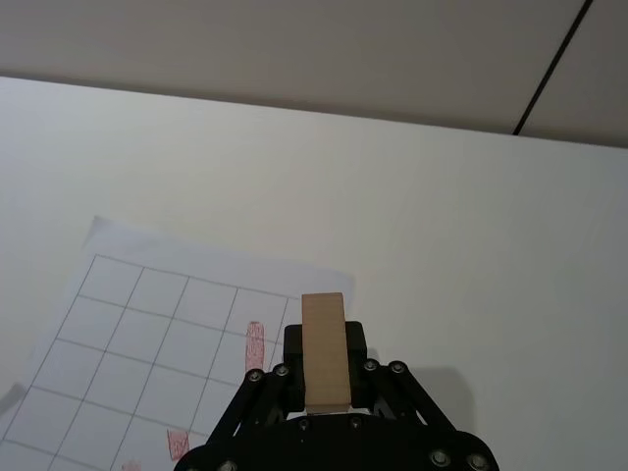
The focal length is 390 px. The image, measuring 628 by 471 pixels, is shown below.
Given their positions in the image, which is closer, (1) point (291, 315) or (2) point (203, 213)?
(1) point (291, 315)

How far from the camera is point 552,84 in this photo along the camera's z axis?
0.931ft

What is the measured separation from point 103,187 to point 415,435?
1.053ft

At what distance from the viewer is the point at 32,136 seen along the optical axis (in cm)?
36.0

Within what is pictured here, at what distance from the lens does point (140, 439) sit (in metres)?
0.244

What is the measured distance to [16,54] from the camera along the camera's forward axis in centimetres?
38.3

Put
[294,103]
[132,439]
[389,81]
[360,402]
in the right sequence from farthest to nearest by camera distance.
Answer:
[294,103] → [389,81] → [132,439] → [360,402]

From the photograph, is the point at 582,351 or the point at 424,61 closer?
the point at 582,351

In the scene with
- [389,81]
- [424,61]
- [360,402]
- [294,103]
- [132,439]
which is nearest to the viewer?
[360,402]

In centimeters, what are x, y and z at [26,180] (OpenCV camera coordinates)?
(-25.2, -4.9, 33.8)

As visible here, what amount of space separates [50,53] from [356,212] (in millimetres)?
336

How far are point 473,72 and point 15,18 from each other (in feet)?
1.303

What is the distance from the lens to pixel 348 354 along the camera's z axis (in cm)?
16.3

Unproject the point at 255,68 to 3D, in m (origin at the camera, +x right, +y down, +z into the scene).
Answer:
(-0.049, -0.145, 0.333)

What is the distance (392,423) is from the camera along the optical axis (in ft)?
0.374

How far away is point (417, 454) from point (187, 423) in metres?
0.192

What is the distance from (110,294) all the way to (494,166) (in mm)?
318

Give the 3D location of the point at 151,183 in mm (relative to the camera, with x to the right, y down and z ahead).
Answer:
(-138, -45, 331)

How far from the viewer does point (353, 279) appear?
286mm

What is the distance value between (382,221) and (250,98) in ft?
0.577

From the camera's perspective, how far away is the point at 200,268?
296 millimetres

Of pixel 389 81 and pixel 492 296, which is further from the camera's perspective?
pixel 389 81

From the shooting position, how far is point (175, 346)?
0.885 ft
